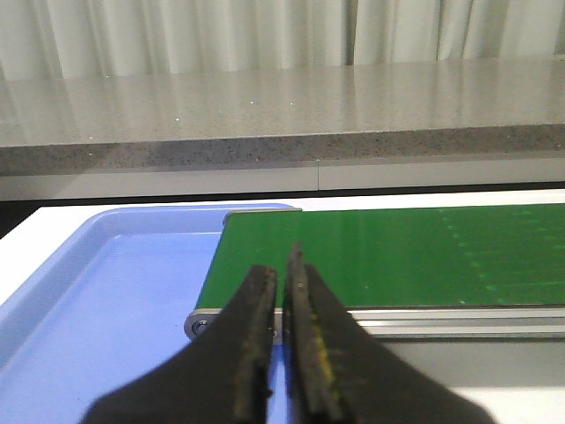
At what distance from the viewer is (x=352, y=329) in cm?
8.2

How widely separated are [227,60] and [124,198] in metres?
0.597

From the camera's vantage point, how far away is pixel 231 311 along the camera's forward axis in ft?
0.293

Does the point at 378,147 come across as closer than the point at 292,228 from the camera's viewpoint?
No

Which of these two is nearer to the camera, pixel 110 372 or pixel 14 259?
pixel 110 372

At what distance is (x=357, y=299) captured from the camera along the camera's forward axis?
30.5 cm

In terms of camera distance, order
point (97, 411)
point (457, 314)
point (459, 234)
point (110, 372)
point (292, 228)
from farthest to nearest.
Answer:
1. point (292, 228)
2. point (459, 234)
3. point (110, 372)
4. point (457, 314)
5. point (97, 411)

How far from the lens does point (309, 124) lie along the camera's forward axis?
0.630 metres

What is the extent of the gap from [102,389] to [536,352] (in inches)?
13.03

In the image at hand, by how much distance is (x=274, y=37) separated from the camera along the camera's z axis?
3.629ft

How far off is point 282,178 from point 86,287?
29.2cm

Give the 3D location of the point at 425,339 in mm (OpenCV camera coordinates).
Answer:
(101, 105, 310)

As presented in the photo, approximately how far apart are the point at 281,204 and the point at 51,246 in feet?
0.937

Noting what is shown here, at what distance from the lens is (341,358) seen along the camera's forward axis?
0.071m

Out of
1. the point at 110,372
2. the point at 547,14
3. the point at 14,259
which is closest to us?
the point at 110,372

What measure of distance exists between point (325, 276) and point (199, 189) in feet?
1.144

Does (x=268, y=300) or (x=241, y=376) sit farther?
(x=268, y=300)

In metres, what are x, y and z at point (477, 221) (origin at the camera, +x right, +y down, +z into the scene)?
(0.176, 0.026, 0.396)

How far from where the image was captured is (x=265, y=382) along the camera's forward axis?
0.257ft

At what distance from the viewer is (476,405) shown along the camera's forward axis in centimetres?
6.0

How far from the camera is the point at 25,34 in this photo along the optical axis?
1.112m

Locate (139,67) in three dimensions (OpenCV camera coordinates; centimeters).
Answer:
(-37.9, -32.9, 115.1)

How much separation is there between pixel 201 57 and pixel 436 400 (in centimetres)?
117.8
